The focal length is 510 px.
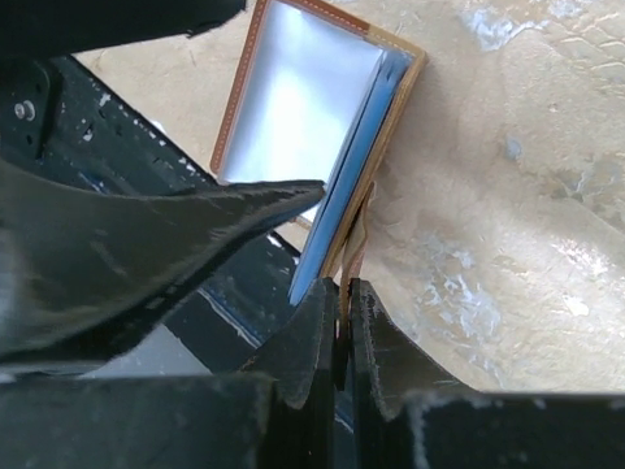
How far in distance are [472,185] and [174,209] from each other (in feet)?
0.476

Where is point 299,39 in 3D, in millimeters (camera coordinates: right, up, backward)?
(-6, 88, -230)

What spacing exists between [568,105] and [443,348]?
4.84 inches

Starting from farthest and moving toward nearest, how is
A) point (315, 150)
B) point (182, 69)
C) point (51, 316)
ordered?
point (182, 69), point (315, 150), point (51, 316)

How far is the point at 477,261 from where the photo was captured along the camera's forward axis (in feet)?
0.721

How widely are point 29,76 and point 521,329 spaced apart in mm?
335

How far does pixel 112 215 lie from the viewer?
0.282ft

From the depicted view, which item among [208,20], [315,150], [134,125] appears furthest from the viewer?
[134,125]

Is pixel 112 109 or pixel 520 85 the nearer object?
pixel 520 85

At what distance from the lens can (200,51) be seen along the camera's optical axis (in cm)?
27.2

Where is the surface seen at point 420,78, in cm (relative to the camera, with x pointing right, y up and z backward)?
(4.5, 6.5, -21.1)

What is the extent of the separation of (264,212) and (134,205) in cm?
4.1

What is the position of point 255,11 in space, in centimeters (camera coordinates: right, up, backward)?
(-2.7, 10.5, -24.0)

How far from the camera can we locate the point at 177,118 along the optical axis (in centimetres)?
29.6

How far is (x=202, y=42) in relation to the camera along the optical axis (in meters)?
0.270

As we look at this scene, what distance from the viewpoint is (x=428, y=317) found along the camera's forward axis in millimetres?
241

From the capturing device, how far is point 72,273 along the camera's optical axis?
6.9 centimetres

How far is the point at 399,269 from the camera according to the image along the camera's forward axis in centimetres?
24.3

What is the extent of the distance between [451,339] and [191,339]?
0.562ft

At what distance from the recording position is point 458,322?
0.234m

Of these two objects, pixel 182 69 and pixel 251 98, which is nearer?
pixel 251 98

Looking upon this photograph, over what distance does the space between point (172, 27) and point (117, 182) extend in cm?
18.9

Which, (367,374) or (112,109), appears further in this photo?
(112,109)
